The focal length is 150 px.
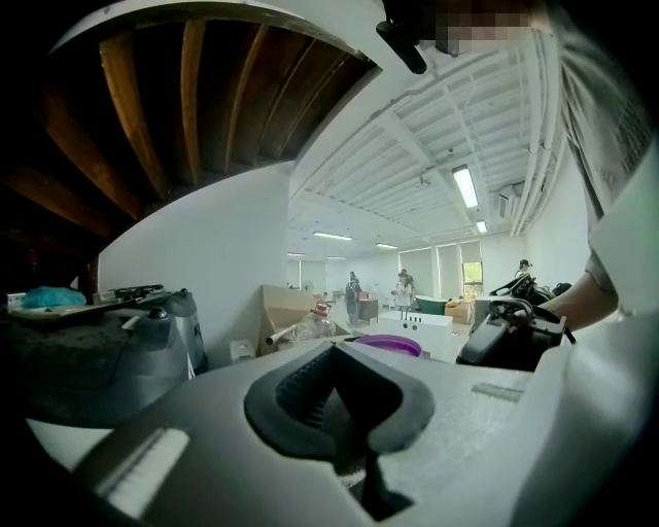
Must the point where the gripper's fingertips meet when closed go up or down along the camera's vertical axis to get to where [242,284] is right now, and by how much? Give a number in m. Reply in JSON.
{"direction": "down", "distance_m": 0.121}

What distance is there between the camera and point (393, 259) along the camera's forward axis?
519.8 centimetres

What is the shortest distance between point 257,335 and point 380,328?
2673 millimetres

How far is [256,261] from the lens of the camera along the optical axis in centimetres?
134.0

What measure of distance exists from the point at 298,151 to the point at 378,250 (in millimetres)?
4554

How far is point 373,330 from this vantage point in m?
3.646

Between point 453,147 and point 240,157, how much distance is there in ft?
7.290

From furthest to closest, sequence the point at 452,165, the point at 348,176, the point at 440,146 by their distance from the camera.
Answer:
the point at 348,176
the point at 452,165
the point at 440,146

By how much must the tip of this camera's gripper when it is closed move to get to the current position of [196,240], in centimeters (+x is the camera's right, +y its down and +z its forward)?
(-108.1, -24.8, 89.7)

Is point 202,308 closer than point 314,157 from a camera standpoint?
Yes

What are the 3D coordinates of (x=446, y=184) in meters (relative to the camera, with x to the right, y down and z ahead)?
(1.534, -1.063, 1.649)

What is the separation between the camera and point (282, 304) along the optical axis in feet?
4.357

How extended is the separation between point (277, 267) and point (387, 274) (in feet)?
14.725

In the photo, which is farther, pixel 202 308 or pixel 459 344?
pixel 459 344

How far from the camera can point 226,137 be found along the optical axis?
0.724m

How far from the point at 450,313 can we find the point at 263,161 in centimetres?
517.1

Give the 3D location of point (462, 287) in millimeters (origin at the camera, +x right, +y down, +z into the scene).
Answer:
(4309, 754, 4151)

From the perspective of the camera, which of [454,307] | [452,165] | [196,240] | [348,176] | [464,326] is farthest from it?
[454,307]

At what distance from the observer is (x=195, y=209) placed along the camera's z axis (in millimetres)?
989

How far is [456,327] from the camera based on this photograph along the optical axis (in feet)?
10.533

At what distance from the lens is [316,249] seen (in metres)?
4.989

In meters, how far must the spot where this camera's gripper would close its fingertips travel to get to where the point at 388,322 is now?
3.356

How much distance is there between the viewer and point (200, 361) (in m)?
0.651

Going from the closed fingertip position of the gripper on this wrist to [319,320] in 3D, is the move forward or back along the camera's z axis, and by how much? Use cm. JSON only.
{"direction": "forward", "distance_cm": 81.2}

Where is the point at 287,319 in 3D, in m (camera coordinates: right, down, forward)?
(-0.367, 0.472, 1.266)

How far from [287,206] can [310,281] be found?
4.041m

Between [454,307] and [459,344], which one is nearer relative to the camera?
[459,344]
